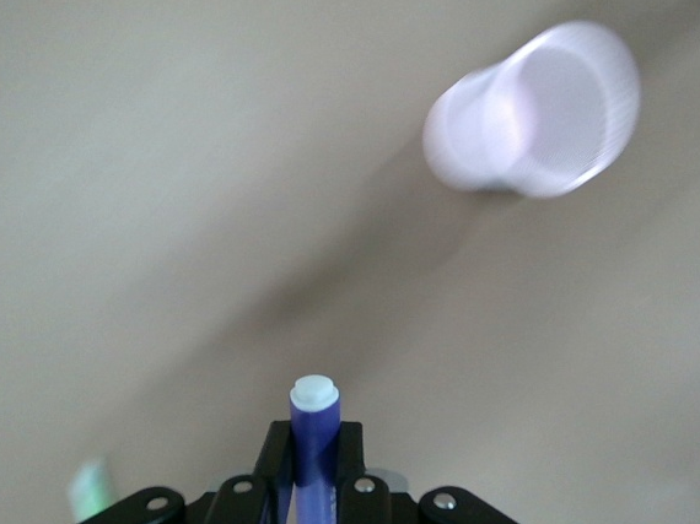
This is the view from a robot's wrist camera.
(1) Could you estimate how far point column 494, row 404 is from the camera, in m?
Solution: 0.419 m
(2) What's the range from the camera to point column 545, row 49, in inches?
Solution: 11.7 in
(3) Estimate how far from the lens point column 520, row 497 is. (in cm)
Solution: 44.4 cm
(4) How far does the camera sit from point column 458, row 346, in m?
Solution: 0.400 m
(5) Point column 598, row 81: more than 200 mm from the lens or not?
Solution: Yes
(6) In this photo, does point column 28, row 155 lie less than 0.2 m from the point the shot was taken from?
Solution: No
